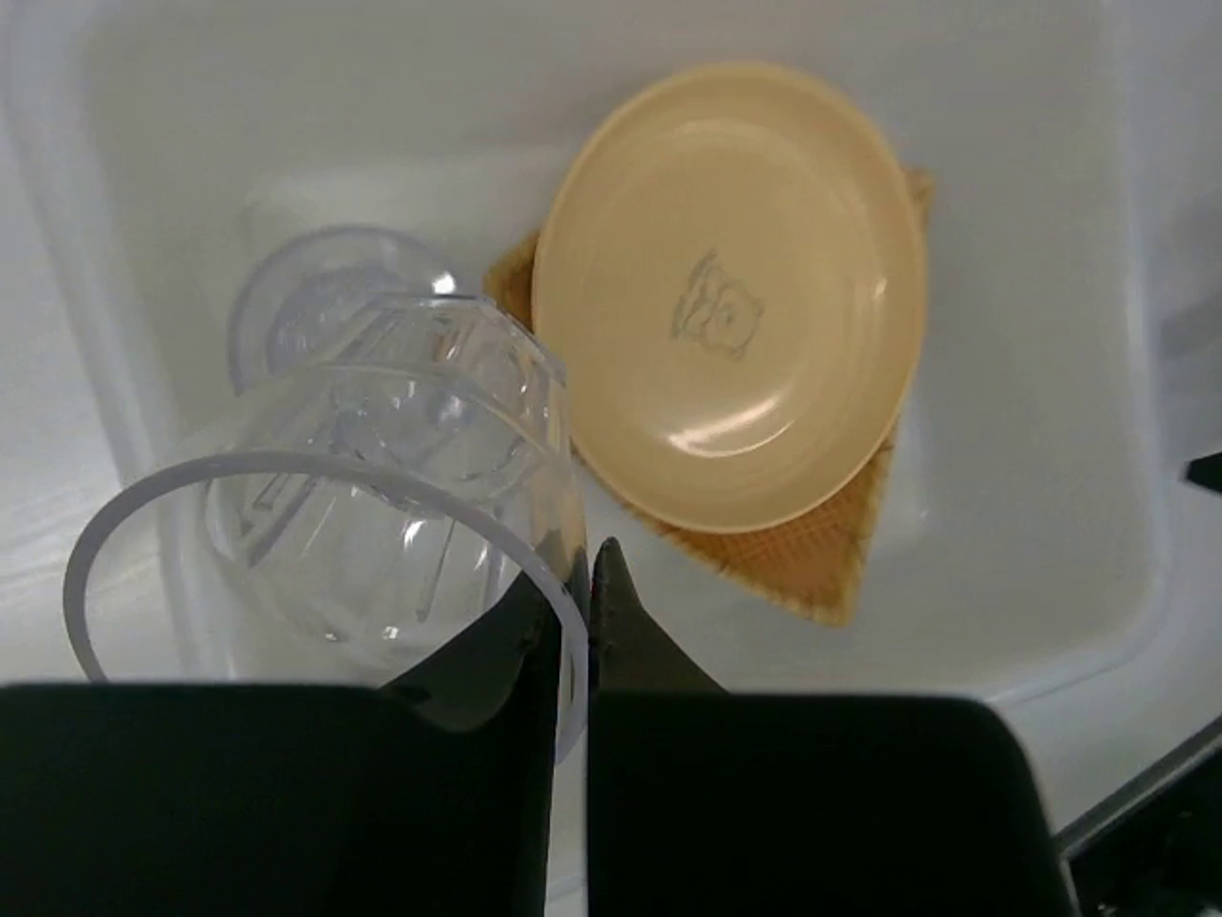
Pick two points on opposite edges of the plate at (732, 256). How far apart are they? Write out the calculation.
Physical size ~ 19.7 cm
Edge pixels: (661, 83), (807, 509)
Size in the image = sqrt((807 - 661)**2 + (509 - 83)**2) = 450 px
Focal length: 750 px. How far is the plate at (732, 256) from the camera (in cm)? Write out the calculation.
Distance = focal length * physical size / size in the image = 750 * 19.7 / 450 = 32.8 cm
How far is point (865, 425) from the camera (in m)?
0.37
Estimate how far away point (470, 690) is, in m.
0.07
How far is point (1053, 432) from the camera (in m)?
0.48
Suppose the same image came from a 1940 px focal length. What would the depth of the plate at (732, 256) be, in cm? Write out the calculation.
Distance = focal length * physical size / size in the image = 1940 * 19.7 / 450 = 84.9 cm
